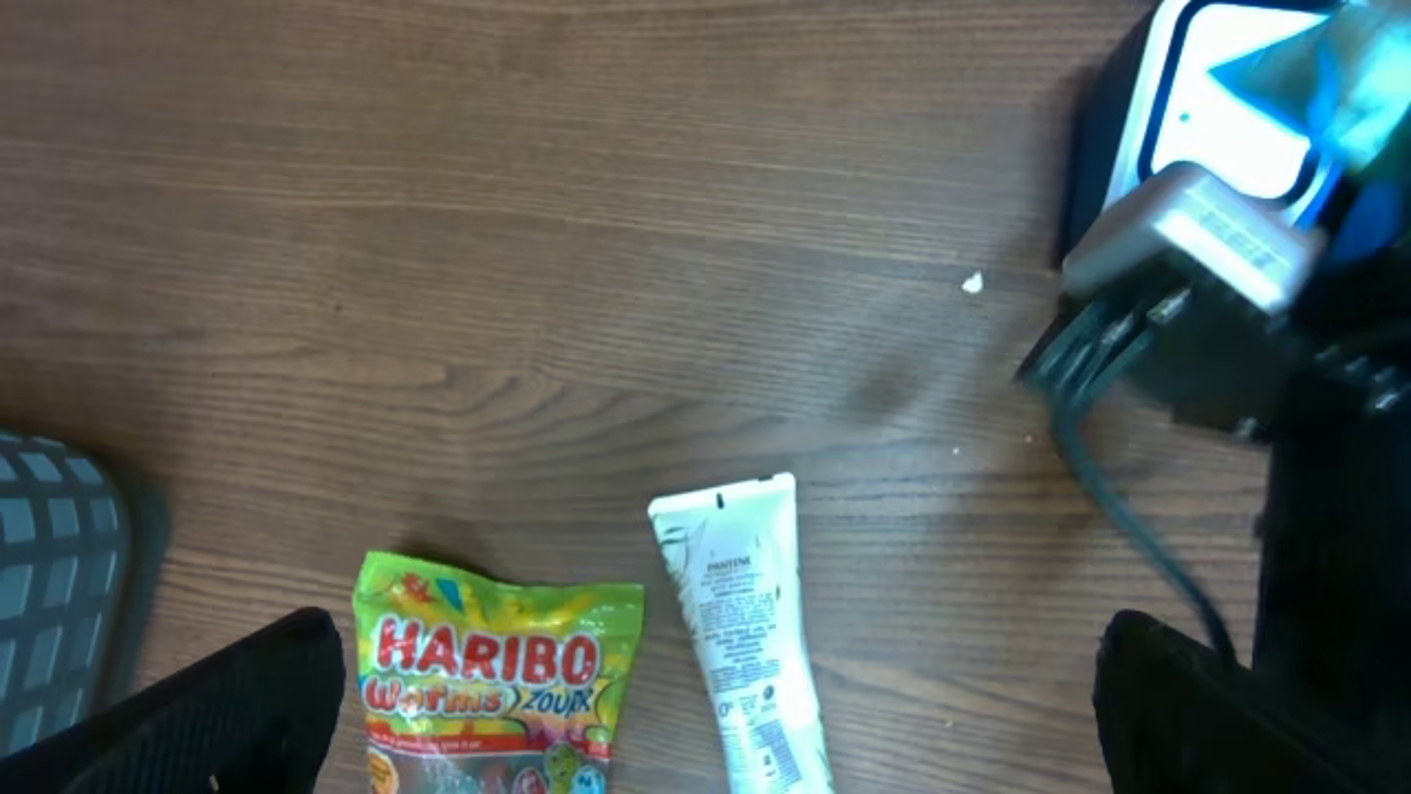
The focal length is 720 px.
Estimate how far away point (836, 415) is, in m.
0.380
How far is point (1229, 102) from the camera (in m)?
0.305
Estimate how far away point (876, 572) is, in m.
0.373
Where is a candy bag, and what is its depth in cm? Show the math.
Position in the image: (492, 660)
Endpoints: (359, 670), (620, 703)
Span in the image = √((620 - 359)² + (703 - 670)²) = 263 px
True span ≈ 12.6 cm
Depth = focal length · true span / span in the image = 720 · 12.6 / 263 = 34.5 cm
